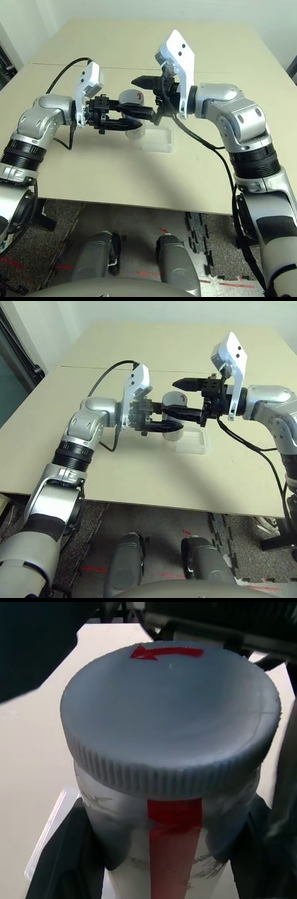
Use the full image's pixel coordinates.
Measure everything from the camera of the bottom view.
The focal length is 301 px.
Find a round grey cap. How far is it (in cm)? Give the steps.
Pixel: (171, 723)
Opposite edges: (61, 720), (278, 720)
Apparent size = 278 - 61 = 217 px
True size ~ 4.9 cm
Depth = focal length * true size / apparent size = 301 * 4.9 / 217 = 6.8 cm
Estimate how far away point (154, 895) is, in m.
0.10
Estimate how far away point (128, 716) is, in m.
0.07
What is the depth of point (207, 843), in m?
0.08
